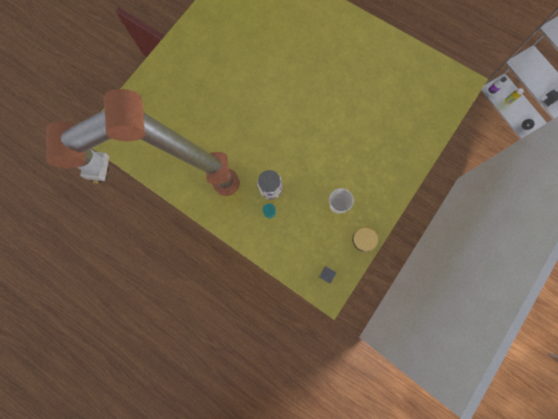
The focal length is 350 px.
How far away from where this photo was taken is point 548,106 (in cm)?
187.4

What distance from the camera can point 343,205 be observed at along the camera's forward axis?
4.133ft

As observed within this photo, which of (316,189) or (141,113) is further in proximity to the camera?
(316,189)

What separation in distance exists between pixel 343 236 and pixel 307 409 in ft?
3.809

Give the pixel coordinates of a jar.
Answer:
(269, 184)

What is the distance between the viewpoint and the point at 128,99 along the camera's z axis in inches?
27.84

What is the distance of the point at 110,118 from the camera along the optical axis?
0.696 m

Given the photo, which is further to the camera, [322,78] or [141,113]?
[322,78]

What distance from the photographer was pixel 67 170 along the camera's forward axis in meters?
2.187

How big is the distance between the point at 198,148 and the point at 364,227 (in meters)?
0.619

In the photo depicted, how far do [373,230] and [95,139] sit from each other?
88.4 cm

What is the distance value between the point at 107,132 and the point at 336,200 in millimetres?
795

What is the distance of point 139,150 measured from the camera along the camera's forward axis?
1.332 metres

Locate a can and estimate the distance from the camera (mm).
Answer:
(365,239), 1202 mm

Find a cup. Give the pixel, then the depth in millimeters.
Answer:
[341, 201], 1263 millimeters

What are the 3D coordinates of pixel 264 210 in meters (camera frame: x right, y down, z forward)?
(-0.050, 0.005, 1.221)

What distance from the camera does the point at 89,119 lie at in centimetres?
73.8

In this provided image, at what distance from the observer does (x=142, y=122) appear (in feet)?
2.382

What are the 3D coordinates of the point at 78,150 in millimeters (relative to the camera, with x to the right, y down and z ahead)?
(-444, -131, 776)
